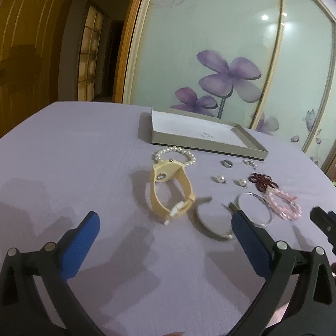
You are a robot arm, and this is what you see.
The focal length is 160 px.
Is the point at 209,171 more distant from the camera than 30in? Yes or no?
No
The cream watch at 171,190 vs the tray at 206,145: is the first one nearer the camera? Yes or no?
Yes
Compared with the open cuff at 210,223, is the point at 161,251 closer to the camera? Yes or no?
Yes
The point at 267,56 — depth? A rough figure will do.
26in
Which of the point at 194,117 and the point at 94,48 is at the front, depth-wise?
The point at 194,117
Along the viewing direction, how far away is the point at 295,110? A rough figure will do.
35in
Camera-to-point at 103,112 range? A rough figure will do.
16in
